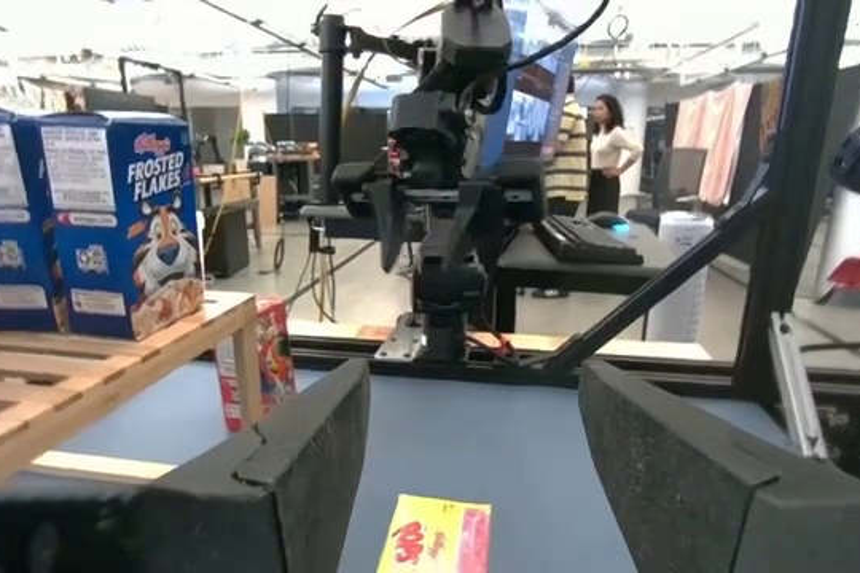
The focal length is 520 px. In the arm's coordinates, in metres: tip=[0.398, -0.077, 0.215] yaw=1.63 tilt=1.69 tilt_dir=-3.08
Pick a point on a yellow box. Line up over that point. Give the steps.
Yellow box: at (437, 538)
Spot straight below the gripper: below the picture
Gap right in the picture ≈ -0.003 m
Gap up in the picture ≈ 0.071 m
Picture right, in the arm's axes = (cos(yaw), sin(yaw)) = (cos(1.63), sin(1.63)) = (-0.059, 0.998)
Picture up, in the arm's axes = (-sin(yaw), cos(yaw)) = (-0.998, -0.059)
Move = gap right × picture right + gap up × picture up = -0.003 × (-0.059, 0.998) + 0.071 × (-0.998, -0.059) = (-0.071, -0.007) m
New position = tip + move = (0.398, -0.077) + (-0.071, -0.007) = (0.327, -0.084) m
Distance to move = √((-0.071)² + (-0.007)²) = 0.071 m
Lined up to begin with (within 0.02 m)? 0.071 ≥ 0.02, so no
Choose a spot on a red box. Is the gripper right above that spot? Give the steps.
Red box: at (271, 323)
Spot straight below the gripper: below the picture
Gap right in the picture ≈ -0.168 m
Gap up in the picture ≈ 0.398 m
Picture right, in the arm's axes = (cos(yaw), sin(yaw)) = (cos(1.63), sin(1.63)) = (-0.059, 0.998)
Picture up, in the arm's axes = (-sin(yaw), cos(yaw)) = (-0.998, -0.059)
Move = gap right × picture right + gap up × picture up = -0.168 × (-0.059, 0.998) + 0.398 × (-0.998, -0.059) = (-0.387, -0.191) m
New position = tip + move = (0.398, -0.077) + (-0.387, -0.191) = (0.011, -0.268) m
Distance to move = √((-0.387)² + (-0.191)²) = 0.432 m
Lined up (within 0.02 m)? 0.432 ≥ 0.02, so no
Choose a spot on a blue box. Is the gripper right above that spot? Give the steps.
Blue box: at (118, 152)
Spot straight below the gripper: below the picture
Gap right in the picture ≈ -0.175 m
Gap up in the picture ≈ 0.173 m
Picture right, in the arm's axes = (cos(yaw), sin(yaw)) = (cos(1.63), sin(1.63)) = (-0.059, 0.998)
Picture up, in the arm's axes = (-sin(yaw), cos(yaw)) = (-0.998, -0.059)
Move = gap right × picture right + gap up × picture up = -0.175 × (-0.059, 0.998) + 0.173 × (-0.998, -0.059) = (-0.162, -0.185) m
New position = tip + move = (0.398, -0.077) + (-0.162, -0.185) = (0.236, -0.262) m
Distance to move = √((-0.162)² + (-0.185)²) = 0.246 m
Lined up (within 0.02 m)? 0.246 ≥ 0.02, so no
